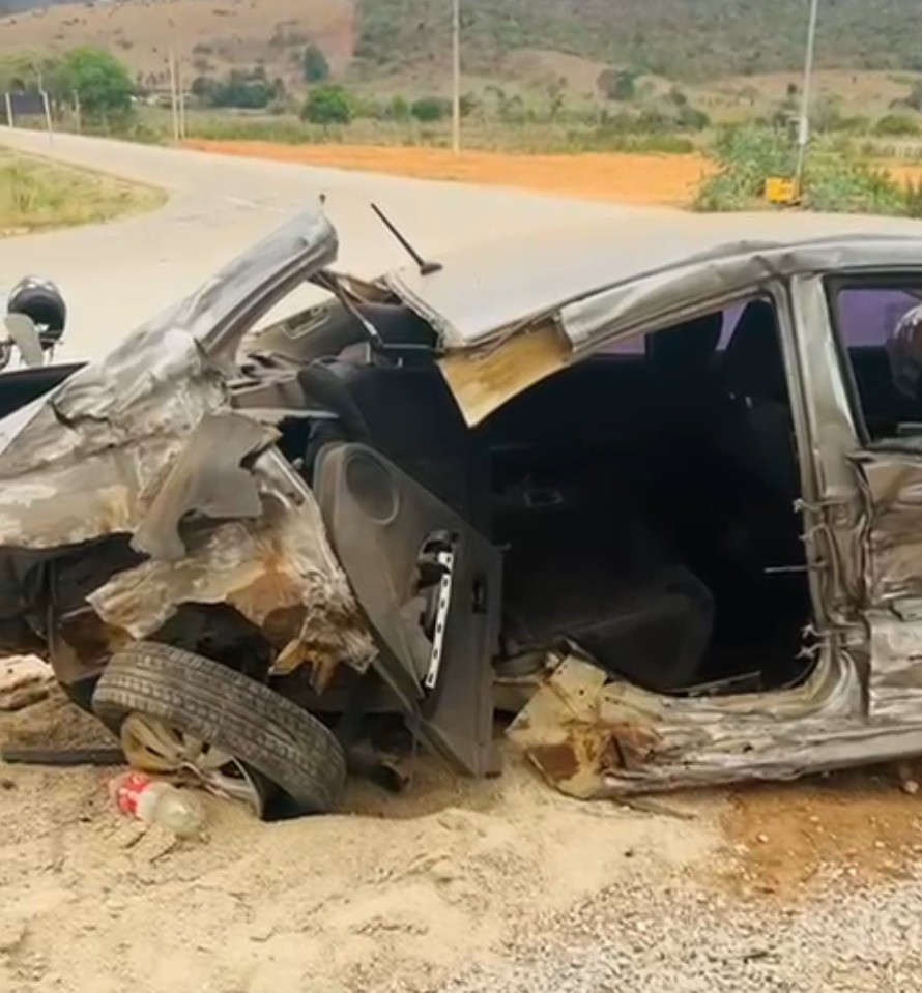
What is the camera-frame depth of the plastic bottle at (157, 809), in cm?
368.6
